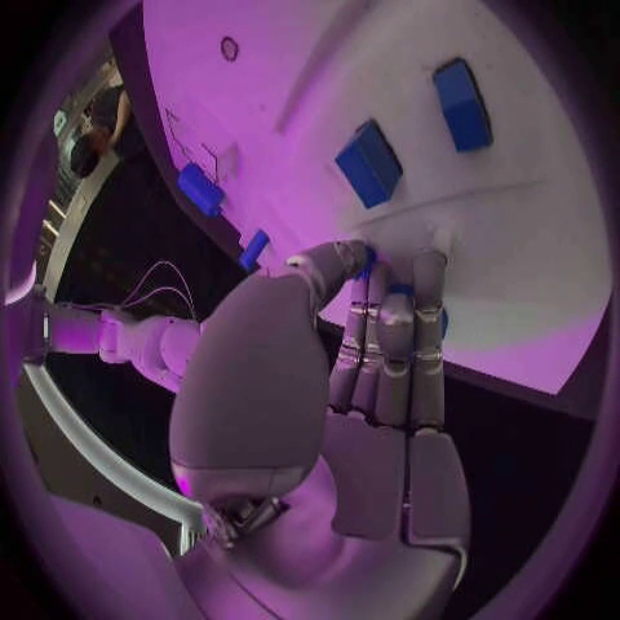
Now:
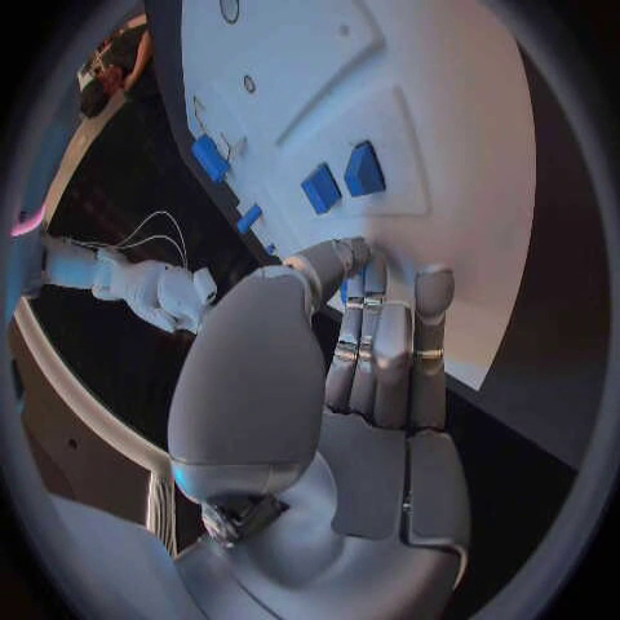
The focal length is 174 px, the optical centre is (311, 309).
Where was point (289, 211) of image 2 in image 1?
[306, 226]
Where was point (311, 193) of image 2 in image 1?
[358, 169]
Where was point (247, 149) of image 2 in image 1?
[240, 161]
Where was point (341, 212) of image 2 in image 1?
[399, 201]
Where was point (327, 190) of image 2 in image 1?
[383, 161]
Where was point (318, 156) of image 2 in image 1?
[356, 115]
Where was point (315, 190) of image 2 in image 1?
[368, 160]
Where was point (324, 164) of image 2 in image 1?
[371, 122]
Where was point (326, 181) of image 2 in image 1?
[379, 147]
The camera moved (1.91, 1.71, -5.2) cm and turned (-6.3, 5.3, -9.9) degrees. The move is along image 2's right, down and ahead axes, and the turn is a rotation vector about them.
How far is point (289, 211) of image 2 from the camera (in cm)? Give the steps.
Same point in image 1: (306, 226)
Lens distortion: too large to triangulate
Depth ~ 18.7 cm
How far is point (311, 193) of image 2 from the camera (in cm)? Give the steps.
Same point in image 1: (358, 169)
Lens distortion: too large to triangulate
Depth ~ 10.1 cm
